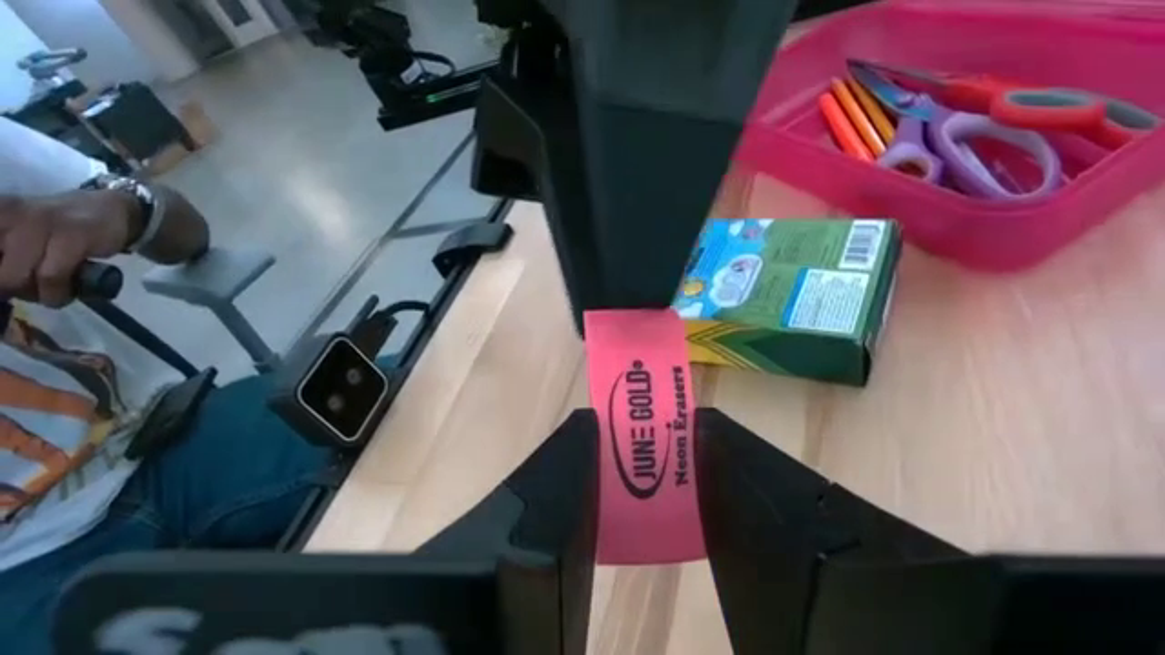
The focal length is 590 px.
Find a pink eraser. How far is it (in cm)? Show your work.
Position in the image: (641, 461)
Edge pixels: (638, 309), (651, 562)
Size in pixels = √((651 - 638)² + (562 - 309)²) = 253 px
True size ≈ 4.5 cm
Distance = focal length × true size / size in pixels = 590 × 4.5 / 253 = 10.5 cm
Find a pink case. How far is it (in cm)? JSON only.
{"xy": [1093, 202], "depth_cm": 22.2}
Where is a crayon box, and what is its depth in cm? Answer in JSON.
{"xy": [800, 295], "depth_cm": 23.8}
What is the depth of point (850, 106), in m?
0.353
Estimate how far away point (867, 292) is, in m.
0.229
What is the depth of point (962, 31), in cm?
33.7
